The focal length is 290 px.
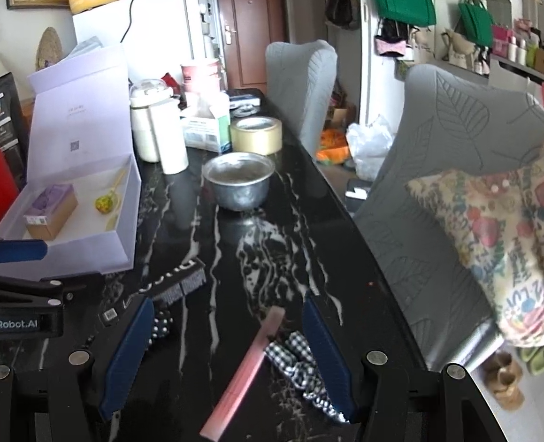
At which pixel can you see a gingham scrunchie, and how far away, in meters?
[298, 365], 0.202 meters

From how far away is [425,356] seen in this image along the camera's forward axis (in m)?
0.346

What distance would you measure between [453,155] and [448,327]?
0.846 ft

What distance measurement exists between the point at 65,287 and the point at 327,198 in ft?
1.176

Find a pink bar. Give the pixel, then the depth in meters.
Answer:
(245,374), 0.205 meters

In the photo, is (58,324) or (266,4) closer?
(58,324)

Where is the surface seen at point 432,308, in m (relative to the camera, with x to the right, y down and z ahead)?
(0.240, 0.125, 0.367)

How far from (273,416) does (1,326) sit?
0.193 metres

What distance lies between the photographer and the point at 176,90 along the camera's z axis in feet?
2.540

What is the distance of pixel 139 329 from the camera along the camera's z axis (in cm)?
8.9

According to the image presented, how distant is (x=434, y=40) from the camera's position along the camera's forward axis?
1.604 metres

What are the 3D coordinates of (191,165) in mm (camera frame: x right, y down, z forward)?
(-150, -104, 520)

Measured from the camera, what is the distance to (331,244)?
0.343m

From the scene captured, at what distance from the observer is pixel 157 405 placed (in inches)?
7.31

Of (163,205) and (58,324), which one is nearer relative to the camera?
(58,324)

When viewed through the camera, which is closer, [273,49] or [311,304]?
[311,304]

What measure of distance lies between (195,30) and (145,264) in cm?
98.8

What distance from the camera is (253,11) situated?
308.5 centimetres

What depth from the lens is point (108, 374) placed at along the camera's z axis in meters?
0.062
